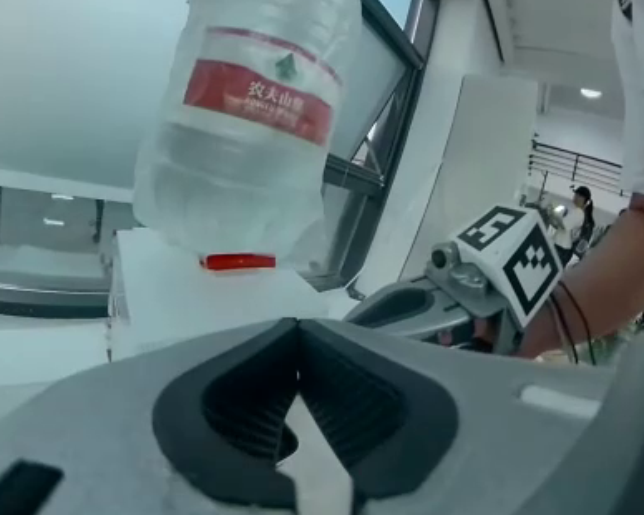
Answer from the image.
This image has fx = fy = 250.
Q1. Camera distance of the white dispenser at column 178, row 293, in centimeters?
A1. 29.1 cm

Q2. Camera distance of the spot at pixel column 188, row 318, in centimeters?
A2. 26.6 cm

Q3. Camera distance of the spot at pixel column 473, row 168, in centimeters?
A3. 116.4 cm

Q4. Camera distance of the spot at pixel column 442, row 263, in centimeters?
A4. 23.0 cm

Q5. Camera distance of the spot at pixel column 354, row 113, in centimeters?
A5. 123.8 cm

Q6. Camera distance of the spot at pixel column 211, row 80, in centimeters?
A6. 21.1 cm

